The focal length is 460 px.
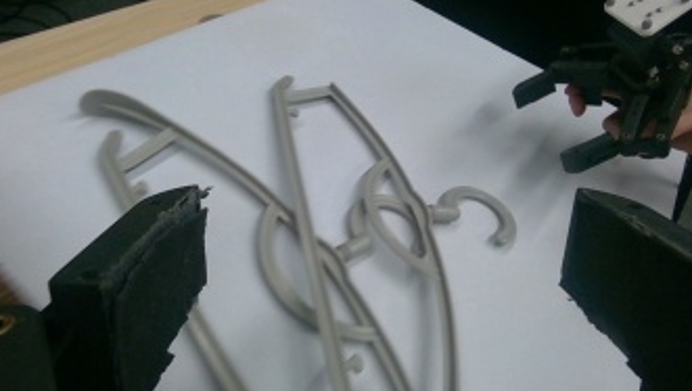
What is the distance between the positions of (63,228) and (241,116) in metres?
0.17

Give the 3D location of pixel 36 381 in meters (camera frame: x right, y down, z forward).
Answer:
(-0.035, 0.021, 0.051)

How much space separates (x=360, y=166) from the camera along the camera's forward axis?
39.4 cm

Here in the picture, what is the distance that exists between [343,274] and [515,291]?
0.442 feet

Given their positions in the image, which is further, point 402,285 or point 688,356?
point 402,285

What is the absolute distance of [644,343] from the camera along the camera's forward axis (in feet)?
0.25

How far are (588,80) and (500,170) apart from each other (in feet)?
0.36

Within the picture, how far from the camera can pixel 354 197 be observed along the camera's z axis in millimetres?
368

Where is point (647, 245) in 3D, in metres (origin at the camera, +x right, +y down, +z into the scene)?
(0.049, 0.008, 0.074)

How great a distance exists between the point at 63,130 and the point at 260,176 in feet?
0.51

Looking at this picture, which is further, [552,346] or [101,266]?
[552,346]

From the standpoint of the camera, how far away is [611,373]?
1.031 feet

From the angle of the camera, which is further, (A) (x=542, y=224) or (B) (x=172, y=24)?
(B) (x=172, y=24)

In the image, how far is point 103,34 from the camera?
0.47m

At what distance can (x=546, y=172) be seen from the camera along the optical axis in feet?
1.46

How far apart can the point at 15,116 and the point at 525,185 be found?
1.435ft

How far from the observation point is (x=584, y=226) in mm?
90

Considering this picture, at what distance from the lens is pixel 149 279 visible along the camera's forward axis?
0.07 metres

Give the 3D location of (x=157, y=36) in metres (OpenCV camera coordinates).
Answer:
(-0.207, -0.175, 0.492)

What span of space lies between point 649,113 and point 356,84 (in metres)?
0.26

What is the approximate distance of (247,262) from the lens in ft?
1.01

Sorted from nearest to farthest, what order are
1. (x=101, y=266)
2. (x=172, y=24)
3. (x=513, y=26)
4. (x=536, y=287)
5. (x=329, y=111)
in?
(x=101, y=266) → (x=536, y=287) → (x=329, y=111) → (x=172, y=24) → (x=513, y=26)

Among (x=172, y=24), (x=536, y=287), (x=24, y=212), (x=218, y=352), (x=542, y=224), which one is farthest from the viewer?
(x=172, y=24)
